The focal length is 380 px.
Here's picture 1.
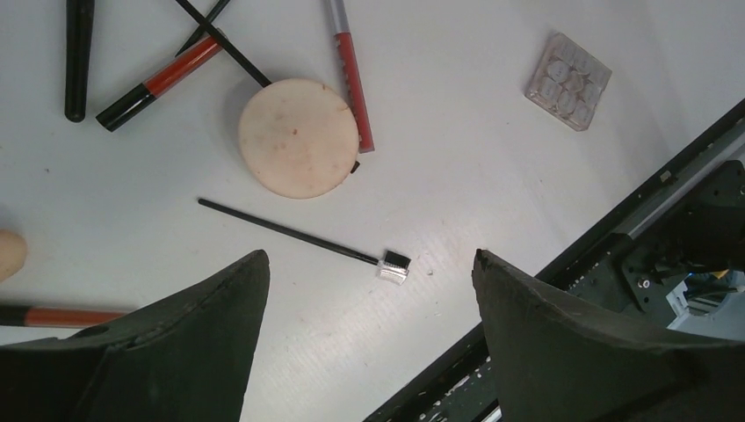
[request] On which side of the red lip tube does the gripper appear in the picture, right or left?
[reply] right
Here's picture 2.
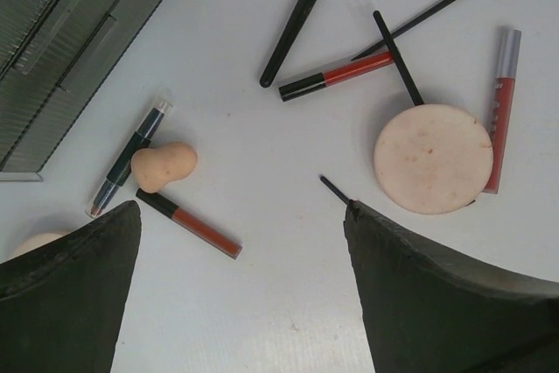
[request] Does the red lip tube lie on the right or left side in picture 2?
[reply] right
